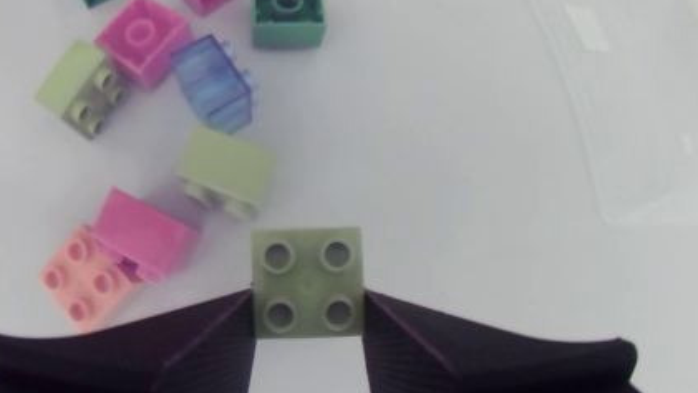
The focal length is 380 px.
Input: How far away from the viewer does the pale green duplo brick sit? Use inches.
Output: 3.9
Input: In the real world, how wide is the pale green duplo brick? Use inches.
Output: 1.2
